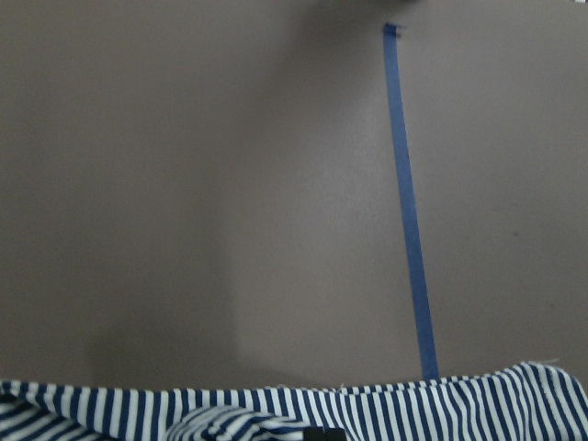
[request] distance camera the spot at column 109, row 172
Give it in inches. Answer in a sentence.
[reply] The camera sees the spot at column 109, row 172 at a depth of 9.1 in.
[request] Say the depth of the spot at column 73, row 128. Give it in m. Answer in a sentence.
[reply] The spot at column 73, row 128 appears at a camera distance of 0.233 m.
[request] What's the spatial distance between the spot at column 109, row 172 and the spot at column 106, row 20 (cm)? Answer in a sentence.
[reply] Going straight from the spot at column 109, row 172 to the spot at column 106, row 20 covers 9.8 cm.
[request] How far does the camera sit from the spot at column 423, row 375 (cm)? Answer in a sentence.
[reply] The spot at column 423, row 375 sits 22.8 cm from the camera.
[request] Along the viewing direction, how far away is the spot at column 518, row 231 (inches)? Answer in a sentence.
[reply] The z-distance from the camera to the spot at column 518, row 231 is 10.6 in.
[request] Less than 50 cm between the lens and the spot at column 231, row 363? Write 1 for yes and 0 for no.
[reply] 1
